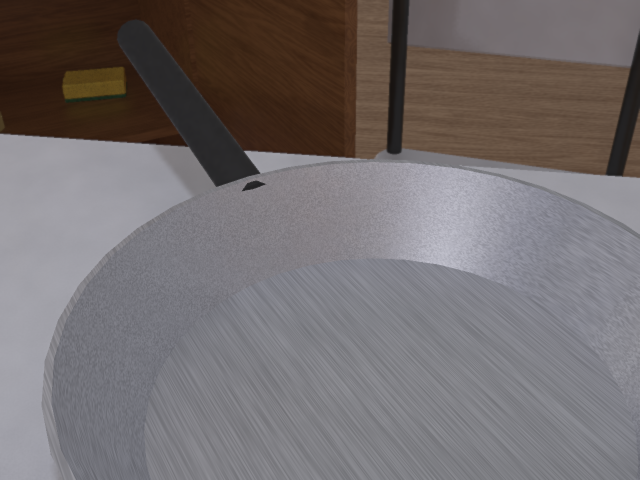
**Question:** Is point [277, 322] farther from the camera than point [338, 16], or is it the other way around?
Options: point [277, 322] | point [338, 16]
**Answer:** point [338, 16]

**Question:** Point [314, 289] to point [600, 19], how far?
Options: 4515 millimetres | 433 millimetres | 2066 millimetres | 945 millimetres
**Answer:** 945 millimetres

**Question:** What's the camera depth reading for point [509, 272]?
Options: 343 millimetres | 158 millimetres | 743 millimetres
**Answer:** 343 millimetres

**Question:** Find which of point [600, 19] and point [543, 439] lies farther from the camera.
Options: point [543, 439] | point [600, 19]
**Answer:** point [600, 19]

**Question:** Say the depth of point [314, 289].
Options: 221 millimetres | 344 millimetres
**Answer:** 344 millimetres

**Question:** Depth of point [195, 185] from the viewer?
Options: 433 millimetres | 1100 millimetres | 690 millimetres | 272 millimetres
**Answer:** 433 millimetres

